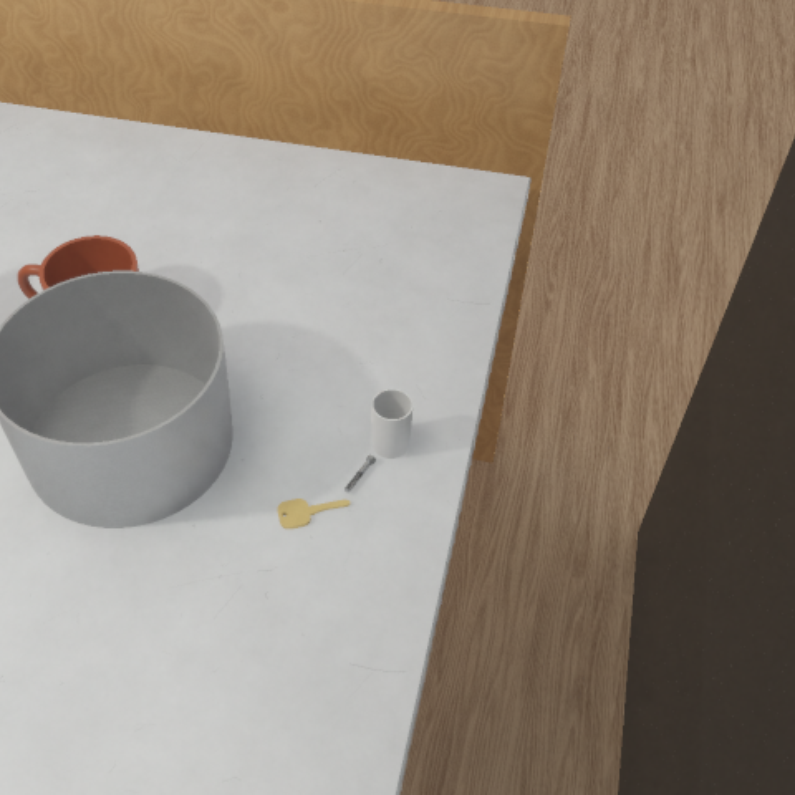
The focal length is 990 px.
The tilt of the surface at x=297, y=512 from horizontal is 0°.
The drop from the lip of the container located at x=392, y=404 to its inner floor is 4.6 centimetres.
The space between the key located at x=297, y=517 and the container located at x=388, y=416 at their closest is 5.1 centimetres.
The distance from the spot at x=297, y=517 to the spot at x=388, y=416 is 11.4 centimetres.
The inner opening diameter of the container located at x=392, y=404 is 3.0 centimetres.
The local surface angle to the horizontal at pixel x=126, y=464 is 89°.
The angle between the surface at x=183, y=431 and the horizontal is 89°.
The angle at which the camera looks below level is 50°.
